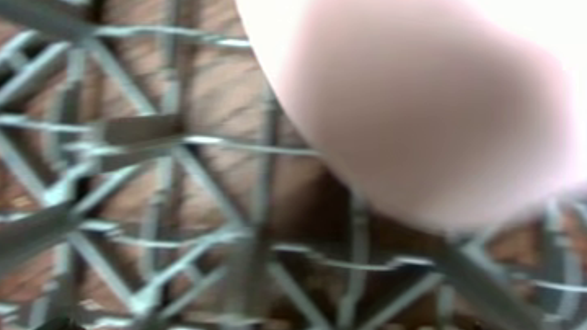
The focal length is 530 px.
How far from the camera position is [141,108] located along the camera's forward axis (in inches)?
8.33

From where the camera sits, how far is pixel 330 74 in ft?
0.408

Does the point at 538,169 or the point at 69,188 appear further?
the point at 69,188

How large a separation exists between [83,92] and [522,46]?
16.4 centimetres

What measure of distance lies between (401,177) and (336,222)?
92 millimetres

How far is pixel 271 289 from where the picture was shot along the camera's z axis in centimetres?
22.0

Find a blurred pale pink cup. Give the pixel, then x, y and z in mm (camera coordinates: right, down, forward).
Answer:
[496, 8], at (46, -36, 122)

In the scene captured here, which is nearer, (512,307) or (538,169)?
(538,169)

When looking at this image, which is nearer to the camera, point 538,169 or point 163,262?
point 538,169

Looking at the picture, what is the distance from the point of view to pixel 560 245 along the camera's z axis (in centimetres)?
21.7

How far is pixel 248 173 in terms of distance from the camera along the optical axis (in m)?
0.215

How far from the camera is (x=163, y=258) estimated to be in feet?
0.709

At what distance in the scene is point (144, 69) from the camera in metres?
0.211

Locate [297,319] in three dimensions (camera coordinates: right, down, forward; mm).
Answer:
(1, 64, 221)

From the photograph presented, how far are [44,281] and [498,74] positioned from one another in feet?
0.627

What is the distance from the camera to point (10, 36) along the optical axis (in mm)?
208

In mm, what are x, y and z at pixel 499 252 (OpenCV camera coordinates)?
(84, 36, 220)

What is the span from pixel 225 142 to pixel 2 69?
0.309 ft
